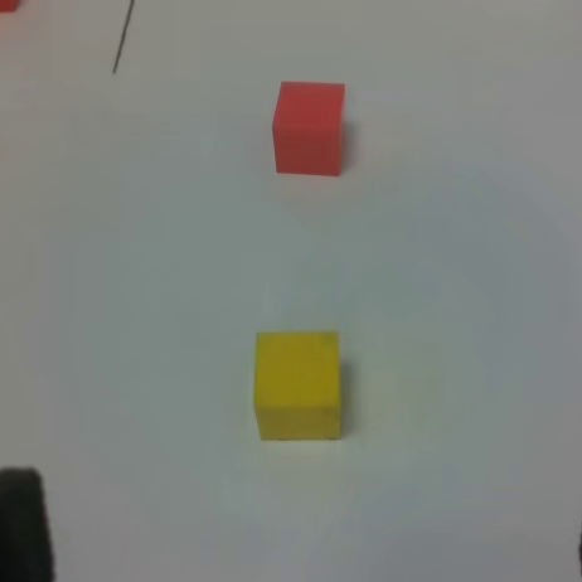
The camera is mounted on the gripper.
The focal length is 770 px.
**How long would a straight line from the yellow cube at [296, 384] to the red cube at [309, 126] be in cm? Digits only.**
17.7

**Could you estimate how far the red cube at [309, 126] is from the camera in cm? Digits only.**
45.6

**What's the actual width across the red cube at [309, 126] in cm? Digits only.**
4.1

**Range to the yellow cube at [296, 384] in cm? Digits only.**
35.2

